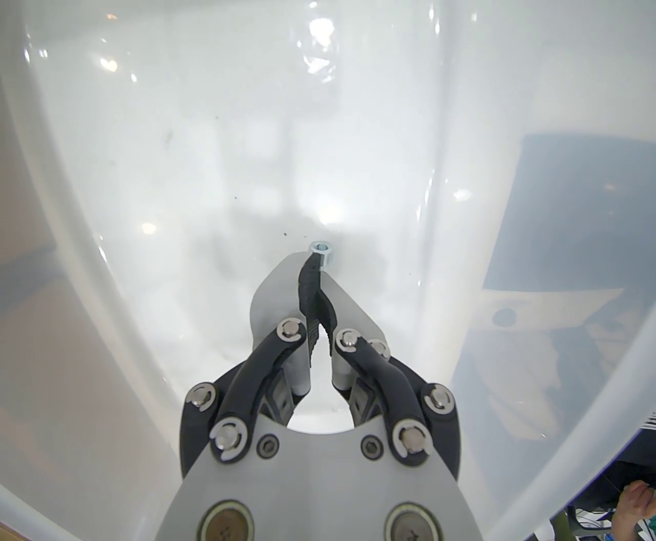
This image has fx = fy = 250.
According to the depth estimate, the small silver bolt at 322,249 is 12.9 cm from the camera.
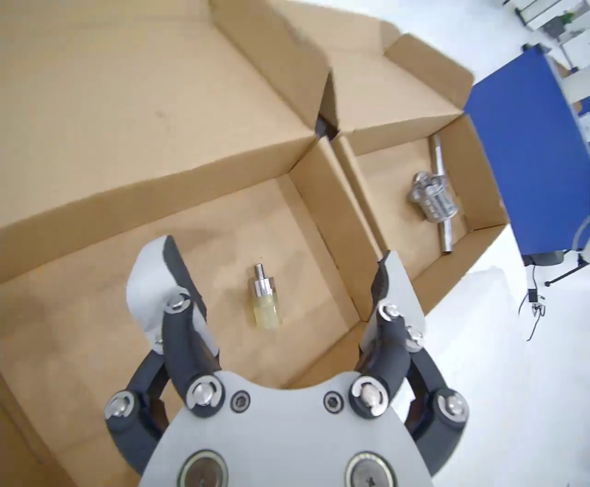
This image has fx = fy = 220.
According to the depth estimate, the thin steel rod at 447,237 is 36.3 cm from the camera.
